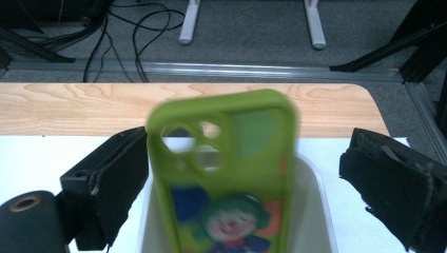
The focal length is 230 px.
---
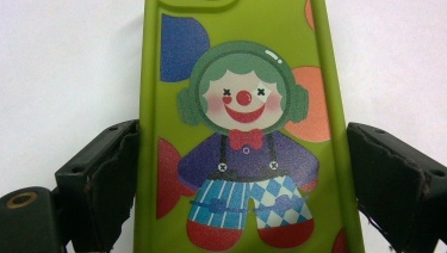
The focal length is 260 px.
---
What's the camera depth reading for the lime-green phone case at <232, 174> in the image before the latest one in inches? I'd estimate 5.0 in.
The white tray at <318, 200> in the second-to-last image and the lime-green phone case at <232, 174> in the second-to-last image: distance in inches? roughly 2.0 in
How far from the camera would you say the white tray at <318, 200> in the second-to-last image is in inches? 5.1 in or so.
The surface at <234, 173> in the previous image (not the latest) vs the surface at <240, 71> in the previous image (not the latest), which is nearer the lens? The surface at <234, 173> in the previous image (not the latest).
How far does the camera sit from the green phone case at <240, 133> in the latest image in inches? It's 3.4 in away.
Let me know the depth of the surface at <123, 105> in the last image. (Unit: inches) I'd say 5.8 in.
